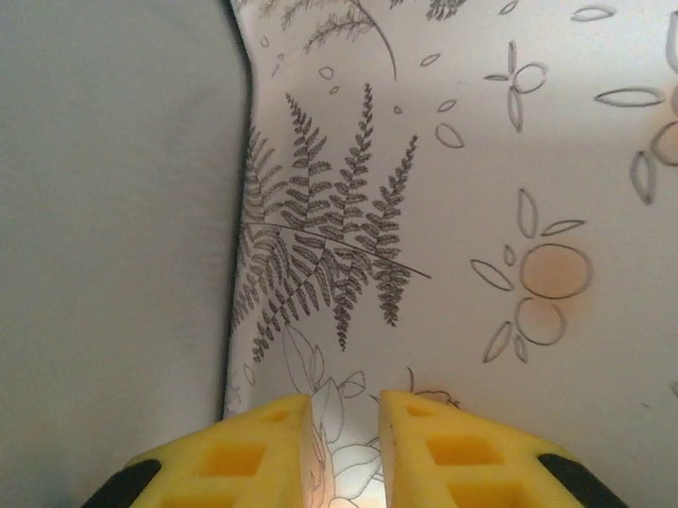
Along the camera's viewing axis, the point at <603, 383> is 7.1 centimeters out.
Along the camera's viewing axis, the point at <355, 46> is 13.1 centimeters out.
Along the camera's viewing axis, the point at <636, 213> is 7.1 centimeters out.
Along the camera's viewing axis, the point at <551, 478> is 5.7 centimeters out.
